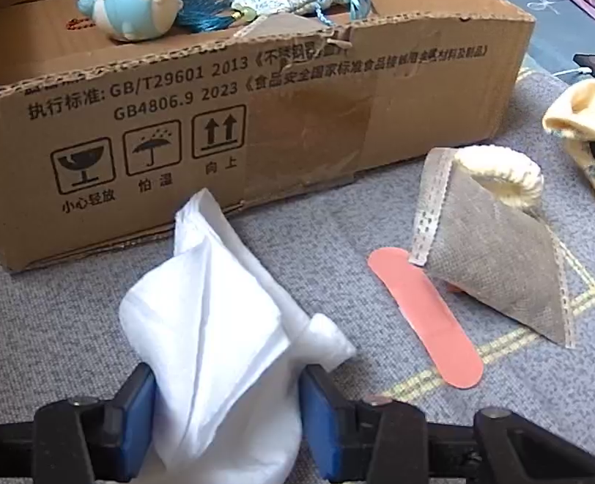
Operator: When you look at this picture and think about how far things are from the camera, which would you say is nearer, the bunched white cloth @ [219, 342] or the cardboard box @ [237, 120]?
Robot: the bunched white cloth
Operator: Guess how far the grey triangular fabric pouch @ [494, 253] is from the lens.
Robot: 19.6 centimeters
Operator: What's the camera's distance to the spot at pixel [126, 50]?
Robot: 27.7 centimeters
Operator: how about the flat salmon-pink strip @ [424, 315], is it farther than 50 centimeters from the camera
Robot: no
Operator: Tell me which of the cream fuzzy roll @ [505, 180] and the spot at pixel [257, 473] is more distant from the lens.
Robot: the cream fuzzy roll @ [505, 180]
Operator: Am I right that the round light-blue toy @ [130, 1] is closer to the camera than the blue tassel @ [198, 11], or not?
Robot: yes
Operator: Where along the depth axis is the spot at pixel [145, 299], counting from the camera?
Robot: 13.9 centimeters
